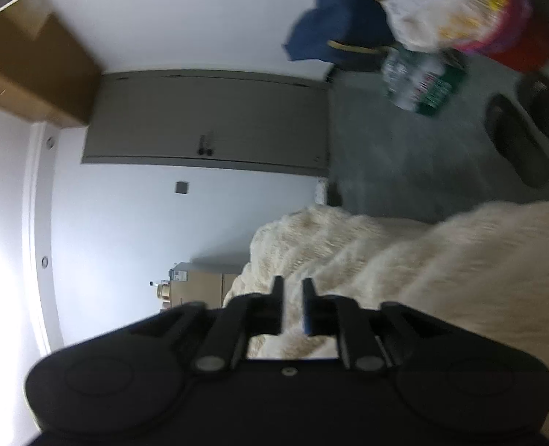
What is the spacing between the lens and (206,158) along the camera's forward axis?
2055mm

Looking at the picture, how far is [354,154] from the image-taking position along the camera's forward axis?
1.632 m

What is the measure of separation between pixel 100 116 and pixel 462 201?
2.649m

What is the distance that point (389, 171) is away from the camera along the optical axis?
1214mm

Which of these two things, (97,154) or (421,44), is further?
(97,154)

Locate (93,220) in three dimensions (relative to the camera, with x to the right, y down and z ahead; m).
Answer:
(-1.580, -0.016, 1.993)

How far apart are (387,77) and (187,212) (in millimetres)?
1725

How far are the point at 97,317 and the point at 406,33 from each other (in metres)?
2.823

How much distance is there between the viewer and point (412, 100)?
79.7 centimetres

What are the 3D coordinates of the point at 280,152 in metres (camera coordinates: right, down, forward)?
(0.043, -0.554, 2.095)

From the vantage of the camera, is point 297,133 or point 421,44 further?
point 297,133

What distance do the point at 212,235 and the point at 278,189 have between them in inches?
24.82

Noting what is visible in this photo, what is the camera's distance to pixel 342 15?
2.299 ft

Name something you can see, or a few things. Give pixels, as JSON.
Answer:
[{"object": "blanket", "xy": [318, 239]}]

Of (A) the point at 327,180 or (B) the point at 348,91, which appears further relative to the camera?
(A) the point at 327,180

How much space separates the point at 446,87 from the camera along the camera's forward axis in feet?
2.344

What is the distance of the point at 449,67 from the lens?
0.648 m

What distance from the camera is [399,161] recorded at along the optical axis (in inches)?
44.22
